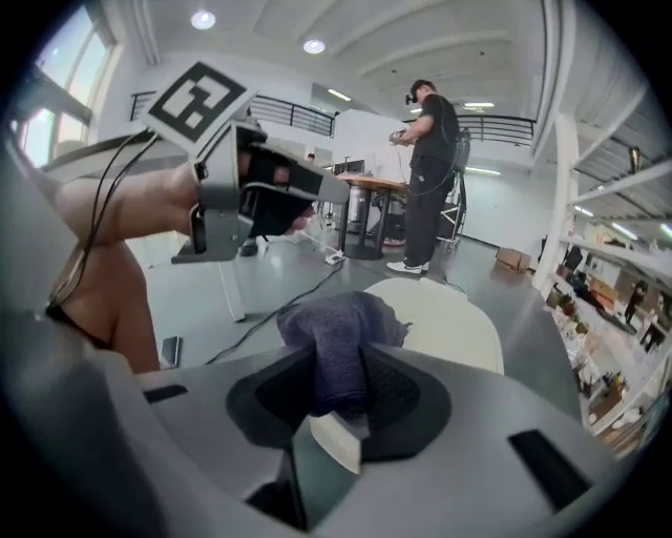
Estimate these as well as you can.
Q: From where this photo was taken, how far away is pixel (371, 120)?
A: Approximately 3.46 m.
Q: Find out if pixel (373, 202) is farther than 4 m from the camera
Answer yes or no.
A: no
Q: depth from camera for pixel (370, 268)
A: Its depth is about 1.38 m.
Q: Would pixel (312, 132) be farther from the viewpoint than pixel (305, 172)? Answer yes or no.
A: yes
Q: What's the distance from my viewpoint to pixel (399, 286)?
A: The camera is 0.26 m from pixel (399, 286).
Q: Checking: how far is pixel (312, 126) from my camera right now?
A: It's about 4.42 m away.
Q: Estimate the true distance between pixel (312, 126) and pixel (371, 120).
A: They're about 2.16 m apart.
